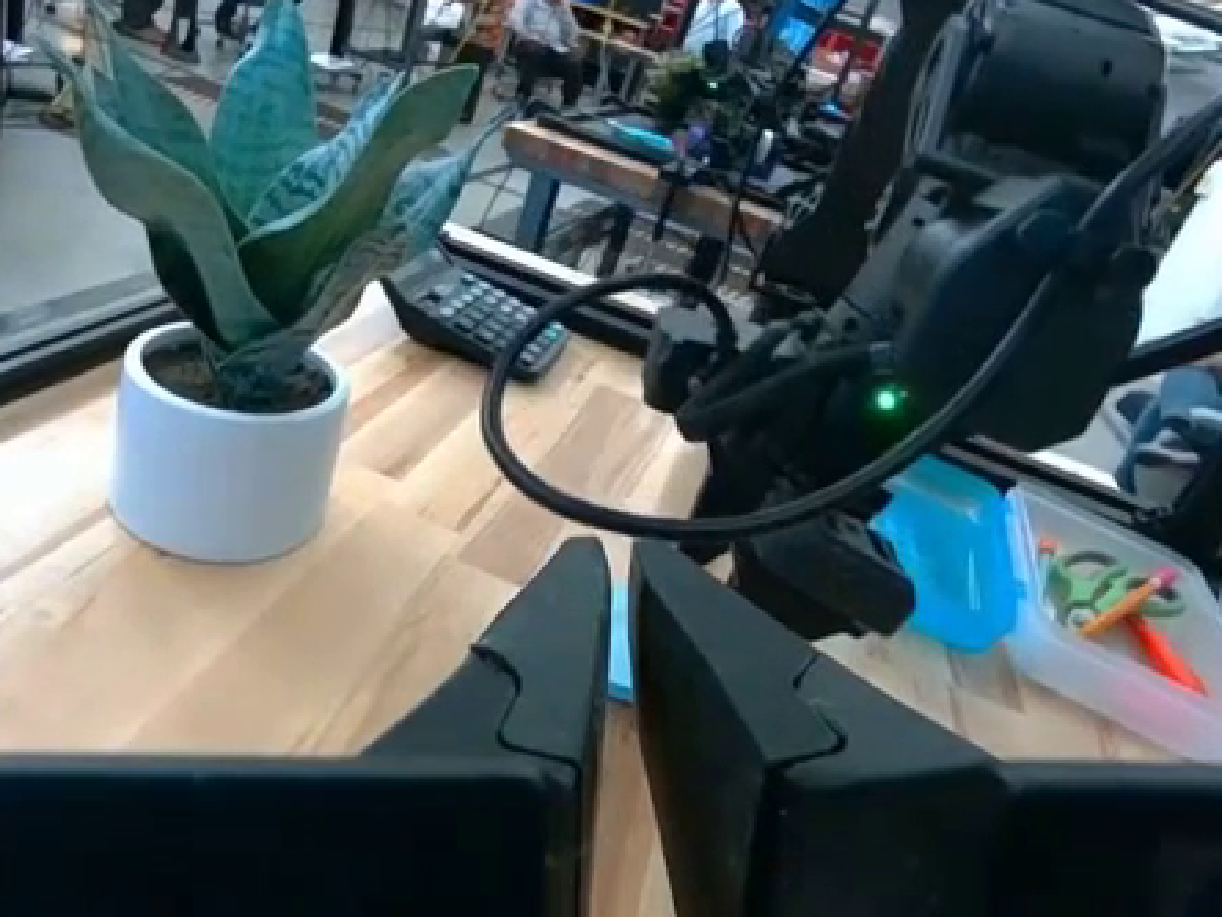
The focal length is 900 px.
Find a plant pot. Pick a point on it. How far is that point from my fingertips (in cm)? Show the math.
Where the fingertips would meet: pixel (634, 586), depth ≈ 11.0 cm
Plant pot: pixel (224, 472), depth ≈ 37.3 cm
Ahead = object depth - fingertip depth = 37.3 - 11.0 = 26.3 cm
Right of the fingertips ≈ -14.7 cm
Down from the fingertips ≈ -0.2 cm
Straight-line distance = sqrt(ahead^2 + right^2 + down^2) = sqrt(26.3^2 + (-14.7)^2 + (-0.2)^2) = 30.1 cm
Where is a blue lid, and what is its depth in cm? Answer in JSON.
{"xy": [945, 519], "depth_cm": 66.3}
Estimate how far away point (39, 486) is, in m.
0.40
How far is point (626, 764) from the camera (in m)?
0.36
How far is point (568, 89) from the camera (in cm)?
432.5
